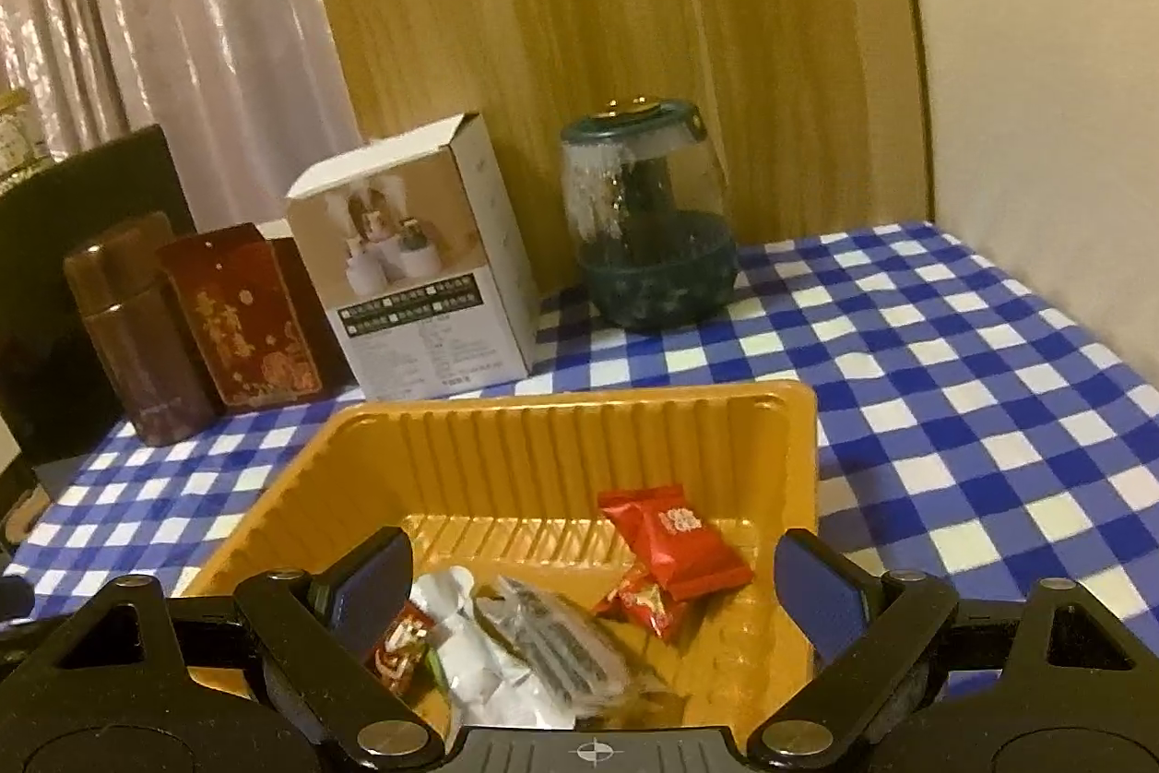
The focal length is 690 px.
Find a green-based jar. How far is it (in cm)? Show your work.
Location: (652, 216)
Opposite edges: (624, 102), (671, 327)
Size in pixels = √((671 - 624)² + (327 - 102)²) = 230 px
Real size ≈ 16.9 cm
Distance from the camera = focal length × real size / size in pixels = 690 × 16.9 / 230 = 50.7 cm
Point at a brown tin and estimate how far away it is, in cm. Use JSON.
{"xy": [136, 336], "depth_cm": 50.0}
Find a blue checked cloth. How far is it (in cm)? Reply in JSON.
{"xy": [1011, 428], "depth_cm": 33.9}
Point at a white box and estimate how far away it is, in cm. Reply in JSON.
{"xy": [421, 271], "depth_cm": 46.8}
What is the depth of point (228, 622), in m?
0.08
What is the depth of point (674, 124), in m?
0.45
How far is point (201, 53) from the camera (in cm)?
123.0
